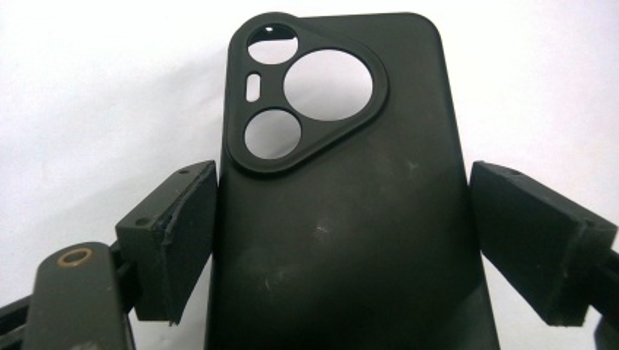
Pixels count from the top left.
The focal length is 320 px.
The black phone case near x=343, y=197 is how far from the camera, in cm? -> About 8.9 centimetres
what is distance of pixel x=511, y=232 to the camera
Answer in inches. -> About 3.1 inches
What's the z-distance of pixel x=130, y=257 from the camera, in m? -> About 0.063 metres
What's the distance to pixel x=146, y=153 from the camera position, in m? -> About 0.137 metres
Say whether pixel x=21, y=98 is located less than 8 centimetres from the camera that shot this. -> No
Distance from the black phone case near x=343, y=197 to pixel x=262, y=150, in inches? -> About 2.4 inches
